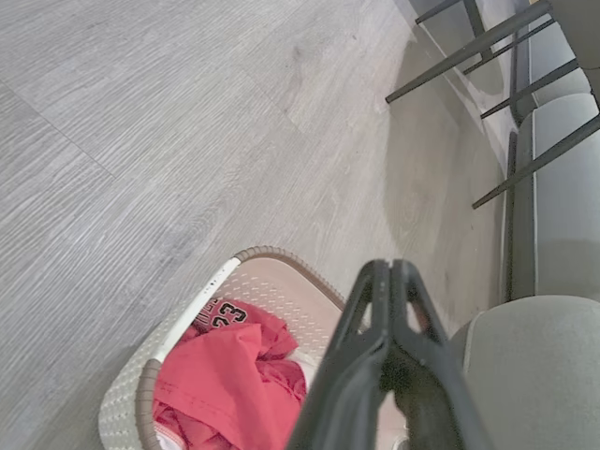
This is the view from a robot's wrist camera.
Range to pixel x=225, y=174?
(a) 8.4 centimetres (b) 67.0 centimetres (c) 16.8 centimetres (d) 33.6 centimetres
(b) 67.0 centimetres
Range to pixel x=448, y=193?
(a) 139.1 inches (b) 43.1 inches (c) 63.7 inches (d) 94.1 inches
(b) 43.1 inches
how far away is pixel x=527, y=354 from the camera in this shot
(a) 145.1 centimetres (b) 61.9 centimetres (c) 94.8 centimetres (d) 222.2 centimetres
(b) 61.9 centimetres
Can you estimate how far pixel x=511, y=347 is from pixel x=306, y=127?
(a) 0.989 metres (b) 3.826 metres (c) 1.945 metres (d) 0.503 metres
(d) 0.503 metres
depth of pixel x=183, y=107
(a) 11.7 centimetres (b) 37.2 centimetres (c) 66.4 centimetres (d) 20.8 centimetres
(c) 66.4 centimetres
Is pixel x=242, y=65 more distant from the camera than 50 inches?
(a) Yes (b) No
(b) No
